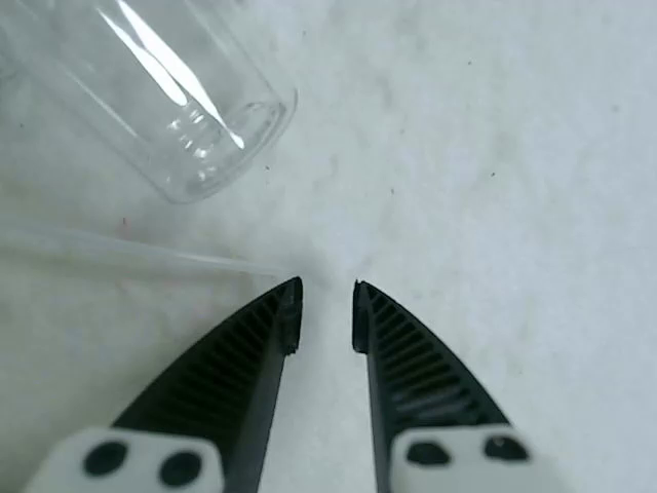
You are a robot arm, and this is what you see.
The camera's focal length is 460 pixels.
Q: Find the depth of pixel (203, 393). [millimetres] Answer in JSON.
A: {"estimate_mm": 90}
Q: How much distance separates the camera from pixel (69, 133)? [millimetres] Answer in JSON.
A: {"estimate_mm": 134}
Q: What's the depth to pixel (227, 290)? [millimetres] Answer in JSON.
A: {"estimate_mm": 153}
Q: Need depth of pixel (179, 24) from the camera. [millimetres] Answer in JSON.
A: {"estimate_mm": 139}
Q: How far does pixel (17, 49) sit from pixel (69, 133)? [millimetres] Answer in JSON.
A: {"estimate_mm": 25}
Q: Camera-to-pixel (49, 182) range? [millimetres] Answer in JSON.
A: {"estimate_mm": 131}
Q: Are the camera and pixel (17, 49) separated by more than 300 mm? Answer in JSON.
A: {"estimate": false}
